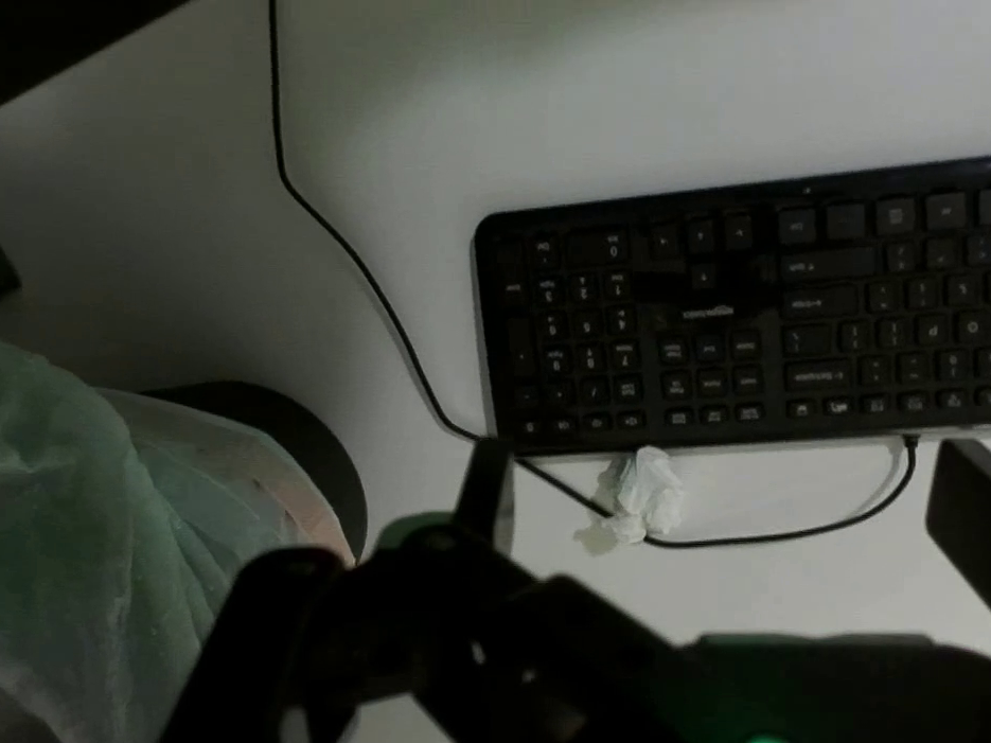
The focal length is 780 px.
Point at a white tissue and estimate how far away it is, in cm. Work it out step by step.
Location: (652, 494)
Endpoints: (634, 543), (664, 453)
Apparent size = √((664 - 634)² + (543 - 453)²) = 95 px
Real size ≈ 5.2 cm
Depth = focal length × real size / apparent size = 780 × 5.2 / 95 = 42.7 cm
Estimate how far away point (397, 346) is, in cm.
46.0
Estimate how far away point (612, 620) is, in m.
0.090
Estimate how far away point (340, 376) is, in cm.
47.1
